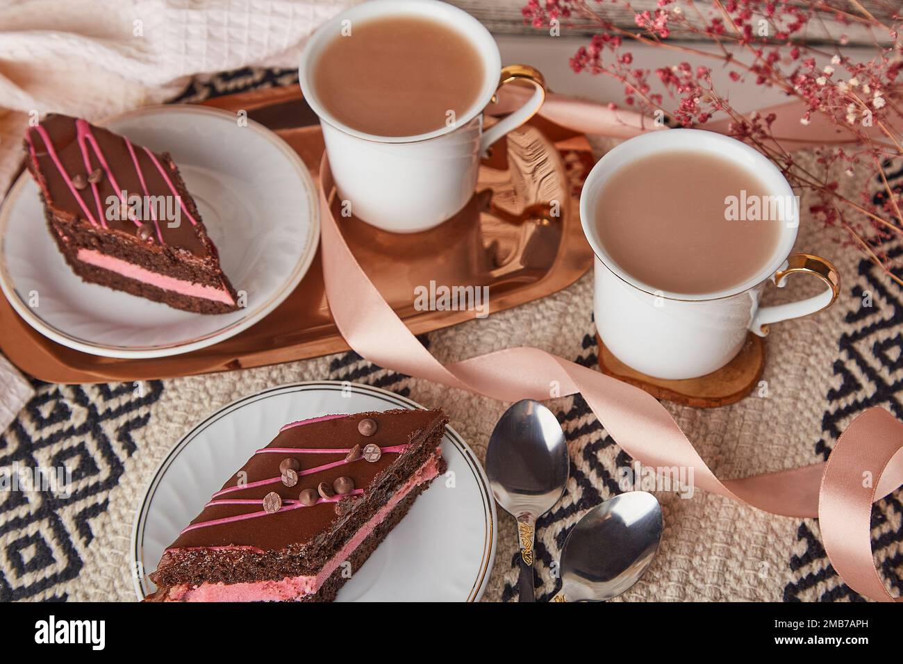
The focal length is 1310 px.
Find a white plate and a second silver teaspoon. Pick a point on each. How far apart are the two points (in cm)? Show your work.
White plate: at (397, 562), depth ≈ 52.9 cm
Second silver teaspoon: at (527, 474), depth ≈ 53.9 cm
Offset across the image ≈ 6.3 cm
Depth offset = 53.9 - 52.9 = 1.0 cm
Total distance = √(offset across the image² + depth offset²) = √(6.3² + 1.0²) = 6.4 cm
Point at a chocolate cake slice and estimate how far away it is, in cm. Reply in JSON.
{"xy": [305, 510], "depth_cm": 51.4}
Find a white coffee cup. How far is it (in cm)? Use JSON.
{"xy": [685, 315], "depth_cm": 51.4}
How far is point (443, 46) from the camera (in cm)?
59.2
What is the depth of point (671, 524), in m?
0.54
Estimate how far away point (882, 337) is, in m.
0.58
